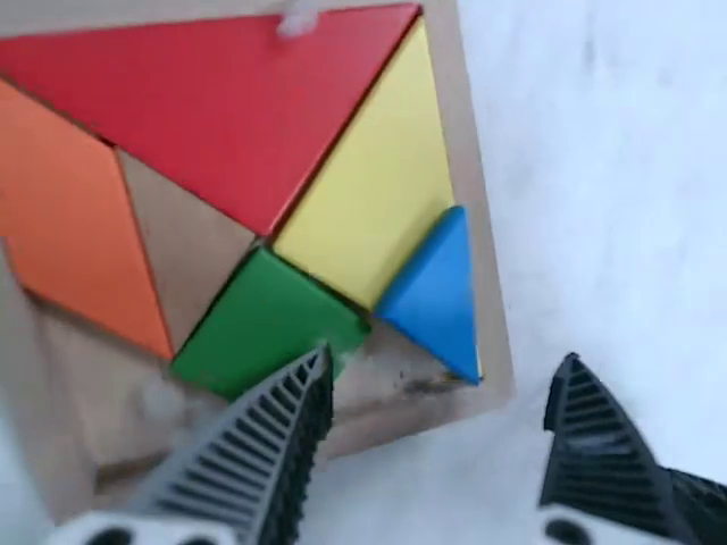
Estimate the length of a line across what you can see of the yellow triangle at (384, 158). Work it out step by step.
Actual size: about 3.4 cm
Edge pixels: (344, 132), (455, 204)
Apparent size = sqrt((455 - 344)^2 + (204 - 132)^2) = 132 px
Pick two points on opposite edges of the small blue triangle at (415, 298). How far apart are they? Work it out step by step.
Actual size: about 2.5 cm
Edge pixels: (378, 302), (474, 294)
Apparent size = sqrt((474 - 378)^2 + (302 - 294)^2) = 96 px
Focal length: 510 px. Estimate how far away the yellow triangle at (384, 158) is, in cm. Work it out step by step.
Distance = focal length * actual size / apparent size = 510 * 3.4 / 132 = 13.1 cm
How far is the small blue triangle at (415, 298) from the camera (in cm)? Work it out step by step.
Distance = focal length * actual size / apparent size = 510 * 2.5 / 96 = 13.3 cm
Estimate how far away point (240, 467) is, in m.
0.09
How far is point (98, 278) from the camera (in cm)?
11.5
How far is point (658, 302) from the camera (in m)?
0.17
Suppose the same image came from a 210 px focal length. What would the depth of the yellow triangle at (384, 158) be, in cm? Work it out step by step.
Distance = focal length * actual size / apparent size = 210 * 3.4 / 132 = 5.4 cm
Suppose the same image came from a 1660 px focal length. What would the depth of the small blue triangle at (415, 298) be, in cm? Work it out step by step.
Distance = focal length * actual size / apparent size = 1660 * 2.5 / 96 = 43.2 cm
